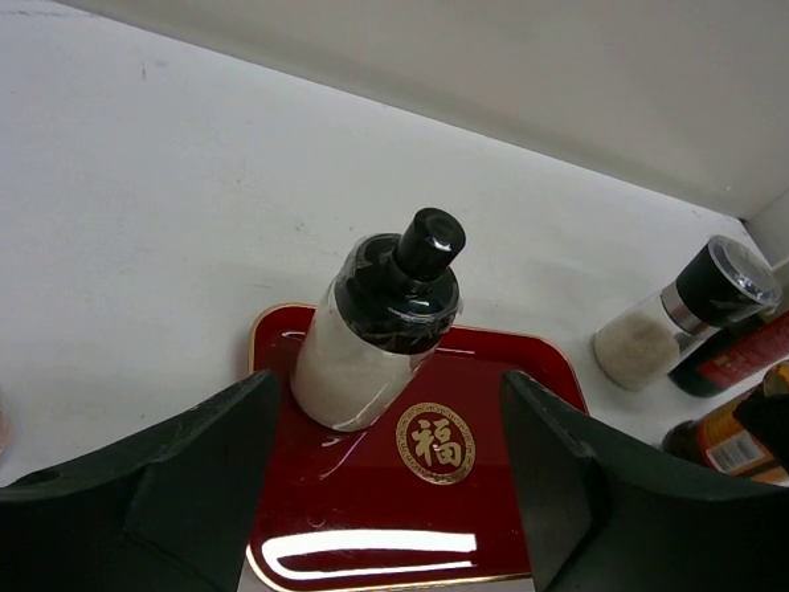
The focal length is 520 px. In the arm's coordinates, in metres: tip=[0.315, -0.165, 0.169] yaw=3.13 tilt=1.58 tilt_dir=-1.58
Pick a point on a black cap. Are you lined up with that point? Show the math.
Black cap: at (432, 241)
Where the gripper would land, going straight down: (268, 539)
Error right in the picture ≈ 0.022 m
Error up in the picture ≈ 0.081 m
Picture right, in the arm's axes = (cos(yaw), sin(yaw)) = (cos(3.13), sin(3.13)) = (-1.000, 0.012)
Picture up, in the arm's axes = (-sin(yaw), cos(yaw)) = (-0.012, -1.000)
Move = error right · picture right + error up · picture up = 0.022 · (-1.000, 0.012) + 0.081 · (-0.012, -1.000) = (-0.023, -0.081) m
New position = tip + move = (0.315, -0.165) + (-0.023, -0.081) = (0.292, -0.246) m
Length of the move = √((-0.023)² + (-0.081)²) = 0.084 m
Lined up (within 0.02 m)? 0.084 ≥ 0.02, so no
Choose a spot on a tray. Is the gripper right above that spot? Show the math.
Tray: at (358, 517)
Where the gripper would land, going straight down: (268, 539)
Error right in the picture ≈ 0.046 m
Error up in the picture ≈ 0.018 m
Picture right, in the arm's axes = (cos(yaw), sin(yaw)) = (cos(3.13), sin(3.13)) = (-1.000, 0.012)
Picture up, in the arm's axes = (-sin(yaw), cos(yaw)) = (-0.012, -1.000)
Move = error right · picture right + error up · picture up = 0.046 · (-1.000, 0.012) + 0.018 · (-0.012, -1.000) = (-0.046, -0.017) m
New position = tip + move = (0.315, -0.165) + (-0.046, -0.017) = (0.269, -0.182) m
Length of the move = √((-0.046)² + (-0.017)²) = 0.049 m
Lined up (within 0.02 m)? 0.049 ≥ 0.02, so no
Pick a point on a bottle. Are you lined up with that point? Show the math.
Bottle: at (384, 311)
Where the gripper would land, going straight down: (268, 539)
Error right in the picture ≈ 0.015 m
Error up in the picture ≈ 0.067 m
Picture right, in the arm's axes = (cos(yaw), sin(yaw)) = (cos(3.13), sin(3.13)) = (-1.000, 0.012)
Picture up, in the arm's axes = (-sin(yaw), cos(yaw)) = (-0.012, -1.000)
Move = error right · picture right + error up · picture up = 0.015 · (-1.000, 0.012) + 0.067 · (-0.012, -1.000) = (-0.016, -0.067) m
New position = tip + move = (0.315, -0.165) + (-0.016, -0.067) = (0.299, -0.232) m
Length of the move = √((-0.016)² + (-0.067)²) = 0.069 m
Lined up (within 0.02 m)? 0.069 ≥ 0.02, so no
